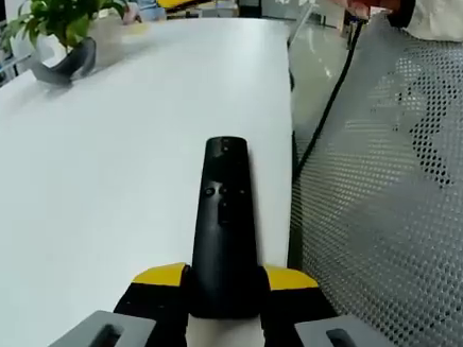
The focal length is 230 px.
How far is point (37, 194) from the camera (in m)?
0.162
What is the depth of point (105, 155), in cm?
20.8
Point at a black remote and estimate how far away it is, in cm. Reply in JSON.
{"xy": [223, 273], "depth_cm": 10.1}
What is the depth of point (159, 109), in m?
0.277
